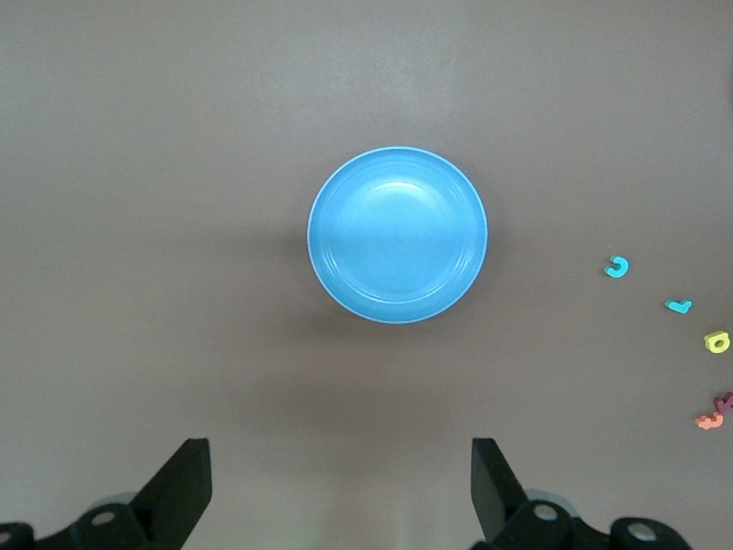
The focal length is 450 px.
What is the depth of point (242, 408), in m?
0.574
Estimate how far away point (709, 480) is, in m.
0.604
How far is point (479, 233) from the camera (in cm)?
48.8
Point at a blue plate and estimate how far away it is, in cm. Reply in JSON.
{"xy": [397, 228], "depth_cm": 50.4}
